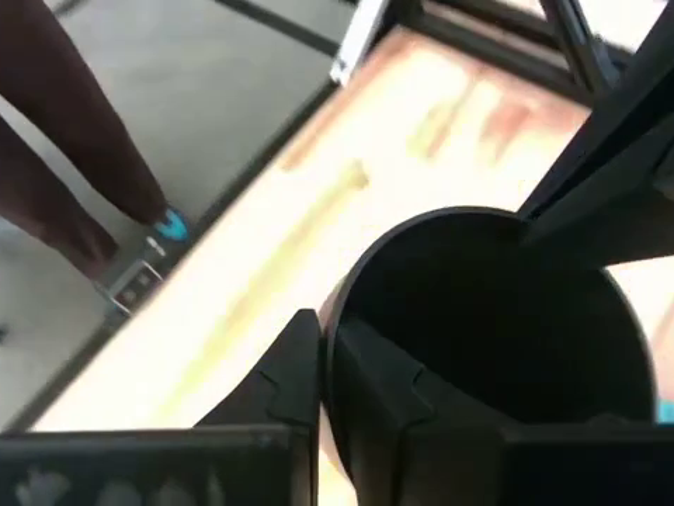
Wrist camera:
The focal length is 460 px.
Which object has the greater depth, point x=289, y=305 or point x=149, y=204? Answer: Point x=149, y=204
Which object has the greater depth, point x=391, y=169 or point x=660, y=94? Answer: Point x=391, y=169
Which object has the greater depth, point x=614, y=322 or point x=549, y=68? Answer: Point x=549, y=68
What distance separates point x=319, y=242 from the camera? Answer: 0.445 metres
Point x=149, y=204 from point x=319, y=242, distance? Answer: 0.936 metres
